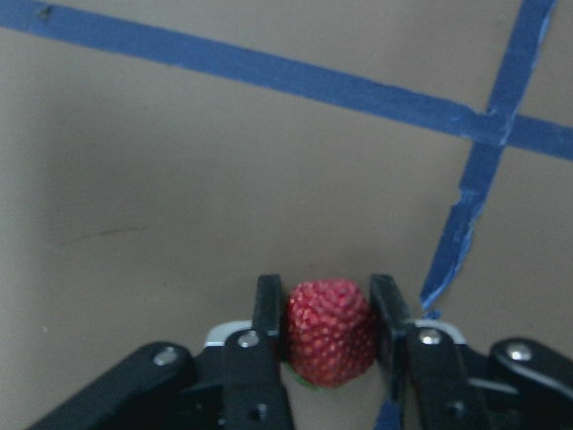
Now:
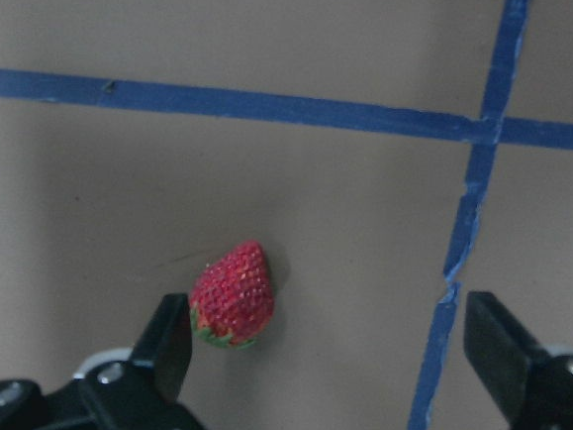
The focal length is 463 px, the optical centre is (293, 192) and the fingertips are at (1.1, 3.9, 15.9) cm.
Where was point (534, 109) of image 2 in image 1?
[555, 109]
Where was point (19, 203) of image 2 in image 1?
out of view
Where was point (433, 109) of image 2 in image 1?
[431, 92]
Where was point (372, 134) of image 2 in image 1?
[353, 113]
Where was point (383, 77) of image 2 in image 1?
[374, 45]
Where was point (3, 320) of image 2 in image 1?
out of view
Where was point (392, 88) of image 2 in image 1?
[383, 60]
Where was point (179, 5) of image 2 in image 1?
out of view
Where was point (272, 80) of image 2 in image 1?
[239, 30]
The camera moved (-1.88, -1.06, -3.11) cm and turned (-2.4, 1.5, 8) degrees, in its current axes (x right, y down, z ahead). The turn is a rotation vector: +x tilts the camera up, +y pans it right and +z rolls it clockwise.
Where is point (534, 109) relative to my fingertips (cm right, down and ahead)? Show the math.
In image 1: (555, 109)
Lens distortion: small
Corrected for the turn = (555, 109) rotated by (2.4, -1.5, -8) degrees = (526, 55)
Disparity in y = 55 - 109 = -54 px
Pixels from centre = 55 - 192 = -137 px
Depth = (focal length * move down - pixels from centre * move ahead) / disparity = (463 * (-1.06) - (-137) * (-3.11)) / (-54) = (-490.78 - 426.07) / (-54) = -916.85 / (-54) = 17.0 cm
Right of the camera = (x - centre x) * depth / focal length = (534 - 293) * 17.0 / 463 = 8.8 cm
Down from the camera = (y - centre y) * depth / focal length = (109 - 192) * 17.0 / 463 = -3.0 cm
Offset = (right, down, depth) - fingertips = (8.8, -3.0, 17.0) - (1.1, 3.9, 15.9) = (7.7, -6.9, 1.1) cm
Between the fingers? no
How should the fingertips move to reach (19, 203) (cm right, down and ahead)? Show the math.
In image 1: out of view, so can't triangulate
Depth ~ 17.2 cm
Right of the camera = (x - centre x) * depth / focal length = (19 - 293) * 17.2 / 463 = -10.2 cm
Down from the camera = (y - centre y) * depth / focal length = (203 - 192) * 17.2 / 463 = 0.4 cm
Offset = (right, down, depth) - fingertips = (-10.2, 0.4, 17.2) - (1.1, 3.9, 15.9) = (-11.3, -3.5, 1.3) cm
Between the fingers? no
